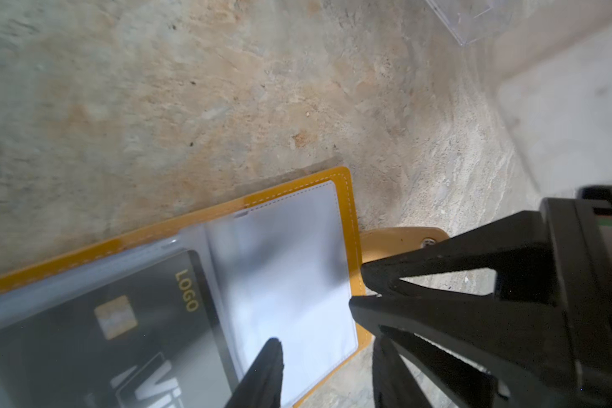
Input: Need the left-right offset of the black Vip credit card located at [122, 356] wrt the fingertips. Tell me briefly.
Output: Roughly 2.7in to the left.
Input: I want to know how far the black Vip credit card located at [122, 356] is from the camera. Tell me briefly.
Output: About 3.6in from the camera.
